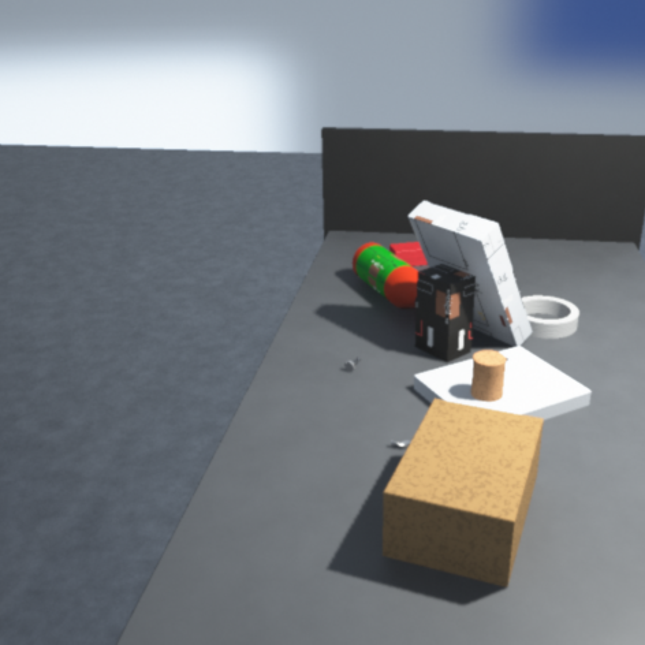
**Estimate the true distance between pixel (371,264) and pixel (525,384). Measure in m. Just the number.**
0.379

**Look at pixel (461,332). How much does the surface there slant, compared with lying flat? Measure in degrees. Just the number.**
90

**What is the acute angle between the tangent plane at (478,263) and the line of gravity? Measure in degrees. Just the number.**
28

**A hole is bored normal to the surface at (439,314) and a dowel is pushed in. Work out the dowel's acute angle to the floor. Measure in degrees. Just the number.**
0

